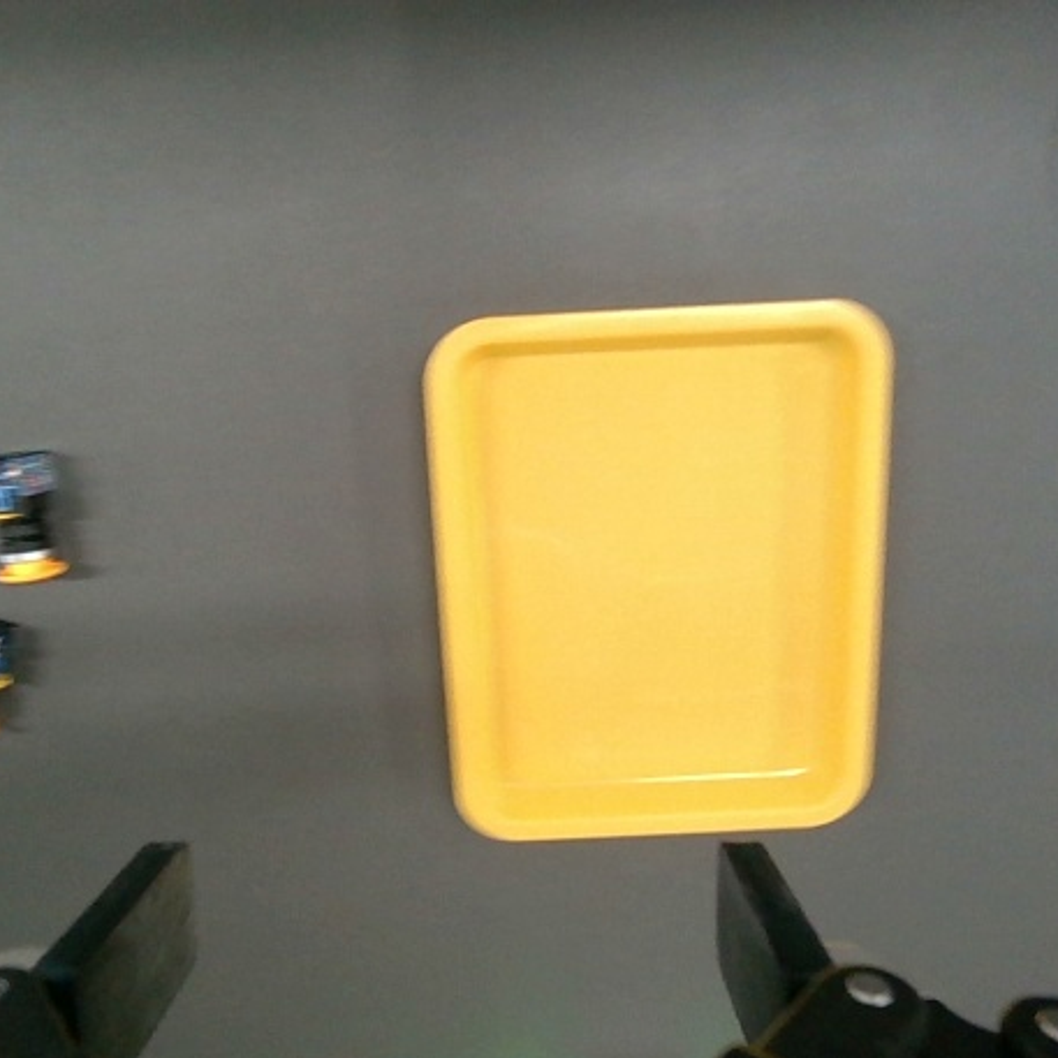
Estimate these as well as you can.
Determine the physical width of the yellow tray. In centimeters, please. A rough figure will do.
~27 centimetres
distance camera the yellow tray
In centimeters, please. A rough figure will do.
~56 centimetres
